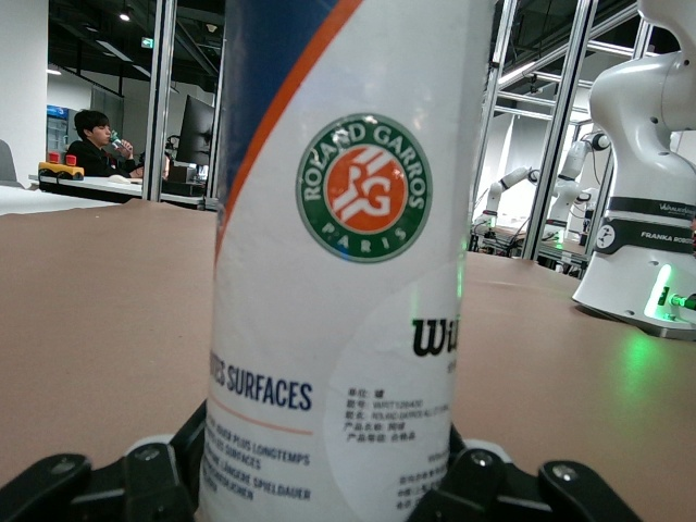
wrist camera vertical offset from the tool axis to the can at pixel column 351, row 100
(Unit: centimeters)

up by 10.3 cm

Looking at the image, is the can situated on the gripper's left or right?

right

